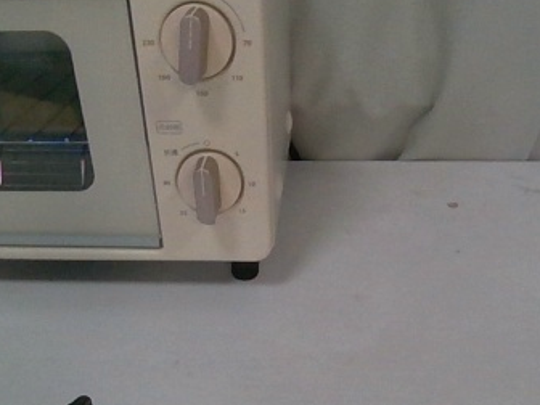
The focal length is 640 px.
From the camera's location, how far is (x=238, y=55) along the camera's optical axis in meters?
0.324

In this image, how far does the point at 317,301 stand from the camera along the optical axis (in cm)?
39.0

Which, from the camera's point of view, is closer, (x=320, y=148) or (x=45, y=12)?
(x=45, y=12)

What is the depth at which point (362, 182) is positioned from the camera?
0.542 meters

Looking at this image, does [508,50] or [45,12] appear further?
[508,50]

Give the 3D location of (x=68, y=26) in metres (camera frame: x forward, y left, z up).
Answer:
(0.324, 0.098, 0.085)

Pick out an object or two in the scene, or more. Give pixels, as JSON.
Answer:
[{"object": "oven", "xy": [21, 84]}]

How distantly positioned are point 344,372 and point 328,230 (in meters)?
0.154

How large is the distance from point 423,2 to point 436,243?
18.8 cm

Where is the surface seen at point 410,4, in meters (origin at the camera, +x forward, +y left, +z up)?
(0.503, -0.108, 0.151)

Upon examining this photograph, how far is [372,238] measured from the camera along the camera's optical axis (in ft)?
1.503

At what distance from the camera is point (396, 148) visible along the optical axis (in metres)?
0.575

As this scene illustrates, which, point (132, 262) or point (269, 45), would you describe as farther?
point (132, 262)

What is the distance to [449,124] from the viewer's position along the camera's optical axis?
555 millimetres

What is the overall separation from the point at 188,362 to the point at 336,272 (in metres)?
0.125

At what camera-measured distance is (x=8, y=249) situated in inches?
15.02

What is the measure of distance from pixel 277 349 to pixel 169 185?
4.25 inches

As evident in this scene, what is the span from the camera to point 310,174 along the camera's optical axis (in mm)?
560
